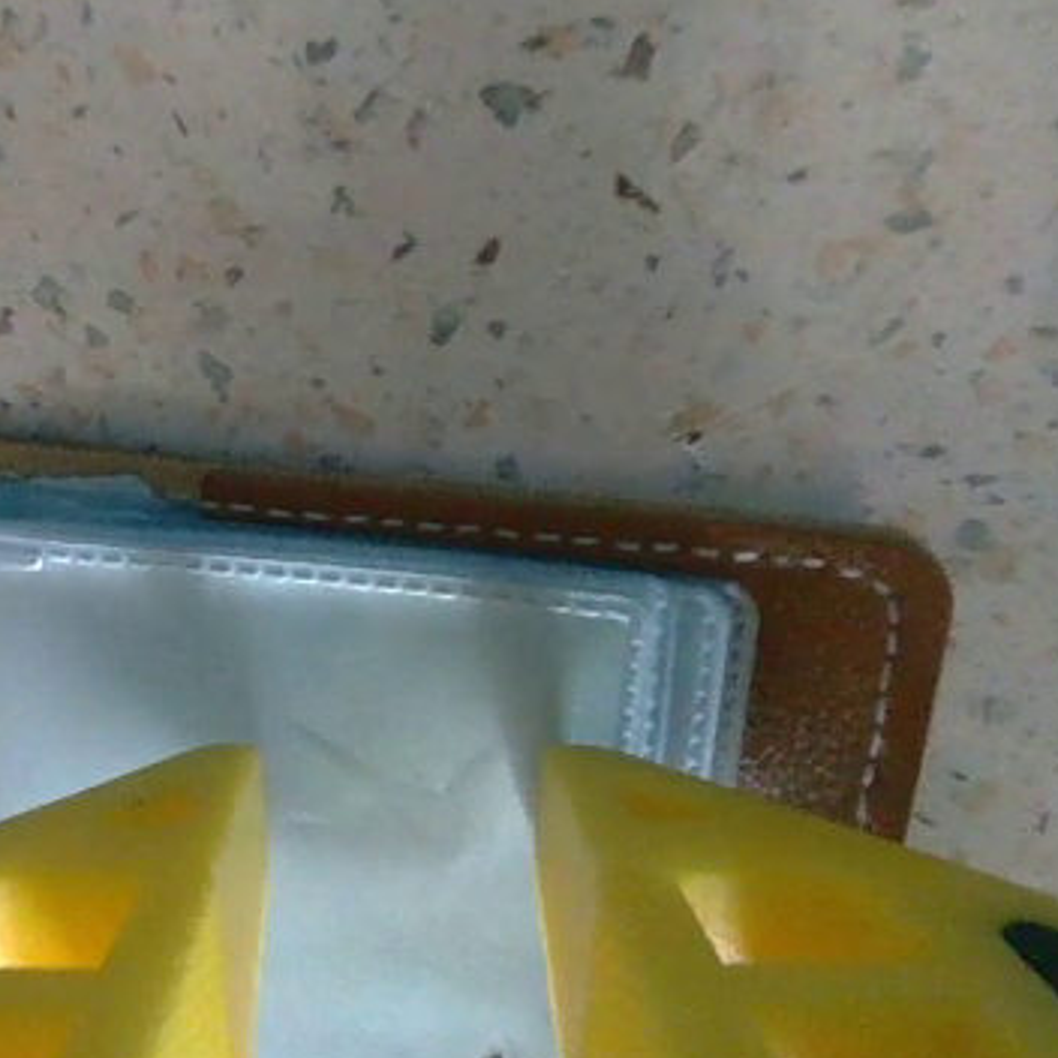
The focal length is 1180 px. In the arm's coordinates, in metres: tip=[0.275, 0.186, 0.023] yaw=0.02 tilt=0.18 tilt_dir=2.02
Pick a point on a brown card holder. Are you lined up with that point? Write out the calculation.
Brown card holder: pixel (855, 602)
Going straight down, the gripper lands at: (407, 739)
Offset right in the image: about 0.038 m
Offset up in the image: about 0.012 m
Image right, in the arm's axes = (cos(yaw), sin(yaw)) = (cos(0.02), sin(0.02)) = (1.000, 0.020)
Image up, in the arm's axes = (-sin(yaw), cos(yaw)) = (-0.020, 1.000)
Move = offset right * image right + offset up * image up = 0.038 * (1.000, 0.020) + 0.012 * (-0.020, 1.000) = (0.038, 0.013) m
Target = tip + move = (0.275, 0.186) + (0.038, 0.013) = (0.313, 0.199) m
Length of the move = sqrt(0.038^2 + 0.013^2) = 0.040 m
Lined up (within 0.02 m)? 0.040 >= 0.02, so no
